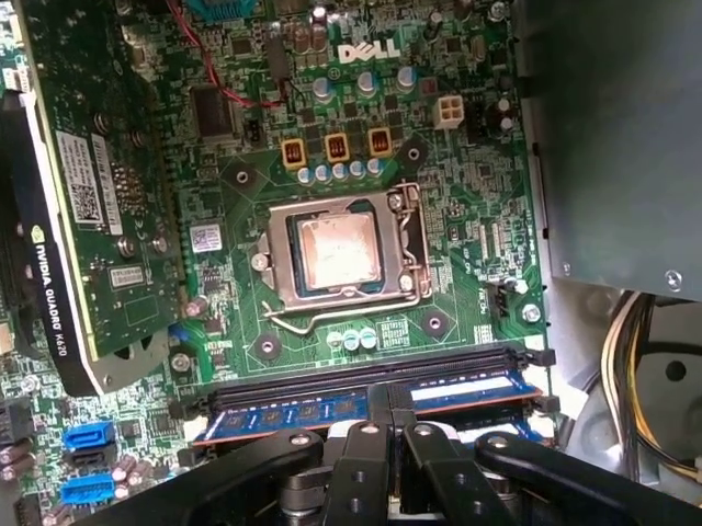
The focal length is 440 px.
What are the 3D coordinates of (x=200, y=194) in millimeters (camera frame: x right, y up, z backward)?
(-66, 32, -187)

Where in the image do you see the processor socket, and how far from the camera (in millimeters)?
(335, 252), 185 millimeters

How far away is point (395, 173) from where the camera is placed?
0.188 m

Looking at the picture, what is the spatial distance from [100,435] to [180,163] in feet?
0.404

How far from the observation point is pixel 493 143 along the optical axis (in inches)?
7.42

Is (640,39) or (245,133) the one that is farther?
(245,133)

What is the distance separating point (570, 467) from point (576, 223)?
0.109m

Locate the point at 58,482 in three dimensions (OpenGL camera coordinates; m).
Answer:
(-0.131, -0.097, -0.192)

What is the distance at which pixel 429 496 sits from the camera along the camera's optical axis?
0.092 meters

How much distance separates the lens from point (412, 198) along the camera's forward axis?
185mm

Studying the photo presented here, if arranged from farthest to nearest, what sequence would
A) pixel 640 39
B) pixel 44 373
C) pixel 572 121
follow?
pixel 44 373, pixel 572 121, pixel 640 39

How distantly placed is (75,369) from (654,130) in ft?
0.594

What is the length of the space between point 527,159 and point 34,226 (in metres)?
0.183

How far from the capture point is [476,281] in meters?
0.192

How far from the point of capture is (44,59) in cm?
11.8

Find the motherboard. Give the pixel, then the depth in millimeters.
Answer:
[461, 219], 190 millimeters

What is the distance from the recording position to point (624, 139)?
0.456 ft

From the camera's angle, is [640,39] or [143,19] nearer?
[640,39]

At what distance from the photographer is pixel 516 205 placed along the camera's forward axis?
190mm
